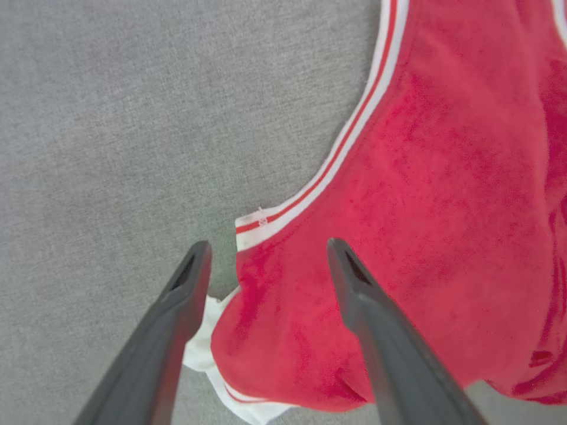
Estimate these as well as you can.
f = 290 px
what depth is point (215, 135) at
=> 0.163 meters
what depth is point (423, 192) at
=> 0.157 meters
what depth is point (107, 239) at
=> 0.168 meters
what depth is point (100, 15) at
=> 0.167 meters
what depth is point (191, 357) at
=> 0.167 meters
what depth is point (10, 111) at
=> 0.170 meters
